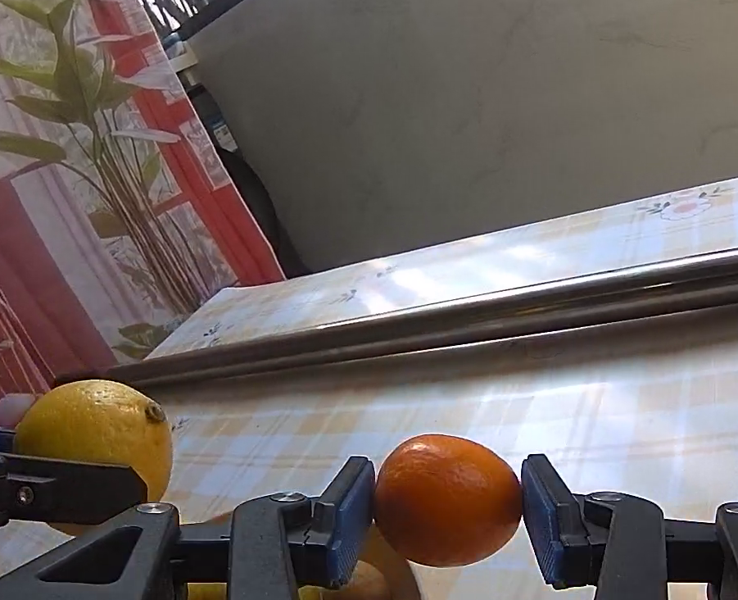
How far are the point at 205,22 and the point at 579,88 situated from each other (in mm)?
1155

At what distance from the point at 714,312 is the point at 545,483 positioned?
0.720ft

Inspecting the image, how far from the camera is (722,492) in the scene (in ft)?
0.617

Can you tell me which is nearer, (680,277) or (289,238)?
(680,277)

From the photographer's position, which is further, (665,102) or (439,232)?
(439,232)

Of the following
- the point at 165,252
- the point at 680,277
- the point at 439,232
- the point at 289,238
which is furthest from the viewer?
the point at 289,238

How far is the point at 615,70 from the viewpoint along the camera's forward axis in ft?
4.133

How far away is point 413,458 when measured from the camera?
0.129 meters

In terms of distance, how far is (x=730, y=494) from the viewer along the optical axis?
0.606 ft

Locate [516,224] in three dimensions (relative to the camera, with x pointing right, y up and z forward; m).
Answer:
(0.389, 0.204, 1.590)

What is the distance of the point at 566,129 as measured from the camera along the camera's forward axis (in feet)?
4.575

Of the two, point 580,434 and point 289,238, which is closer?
point 580,434

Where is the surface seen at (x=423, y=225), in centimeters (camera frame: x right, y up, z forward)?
(15.2, 21.1, 173.4)

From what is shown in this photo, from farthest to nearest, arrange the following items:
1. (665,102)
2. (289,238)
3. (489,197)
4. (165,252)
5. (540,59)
(289,238) → (489,197) → (540,59) → (665,102) → (165,252)

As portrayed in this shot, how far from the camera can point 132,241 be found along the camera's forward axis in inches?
40.95

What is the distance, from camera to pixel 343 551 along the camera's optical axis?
0.099 m

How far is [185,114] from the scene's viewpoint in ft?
3.680

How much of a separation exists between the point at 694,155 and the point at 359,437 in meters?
1.267

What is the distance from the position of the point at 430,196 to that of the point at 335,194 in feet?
1.019

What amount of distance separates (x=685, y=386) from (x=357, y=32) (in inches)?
58.42

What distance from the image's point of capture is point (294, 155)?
1816 mm

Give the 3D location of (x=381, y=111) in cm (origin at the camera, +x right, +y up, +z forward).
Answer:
(2.5, 51.0, 161.0)

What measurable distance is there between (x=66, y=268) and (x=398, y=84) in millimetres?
977
